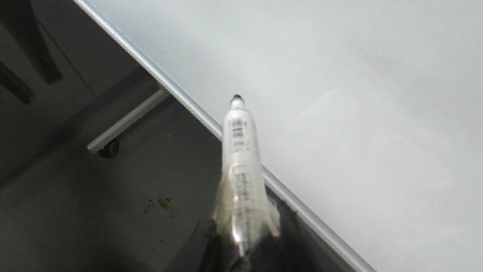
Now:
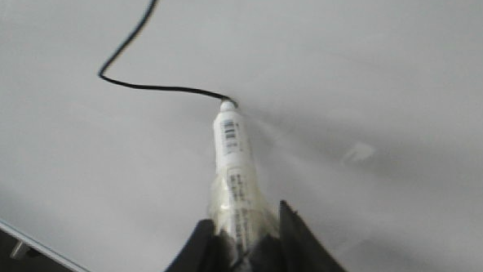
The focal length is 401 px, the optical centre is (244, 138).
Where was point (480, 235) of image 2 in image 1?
out of view
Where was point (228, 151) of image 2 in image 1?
moved
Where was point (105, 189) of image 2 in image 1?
[334, 70]
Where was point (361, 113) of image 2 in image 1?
out of view
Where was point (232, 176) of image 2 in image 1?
moved
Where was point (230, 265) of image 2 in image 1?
on the gripper
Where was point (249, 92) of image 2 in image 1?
out of view
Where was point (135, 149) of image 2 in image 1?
[405, 34]
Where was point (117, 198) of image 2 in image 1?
[342, 80]
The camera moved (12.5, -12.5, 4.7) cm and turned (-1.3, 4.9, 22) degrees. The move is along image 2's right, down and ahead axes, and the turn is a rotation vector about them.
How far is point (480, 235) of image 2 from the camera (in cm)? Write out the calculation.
Same point in image 1: out of view, so can't triangulate
Depth by eye: about 17.3 cm
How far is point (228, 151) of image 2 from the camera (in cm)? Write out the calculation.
Same point in image 1: it moved, so can't triangulate
Depth by eye: about 14.2 cm
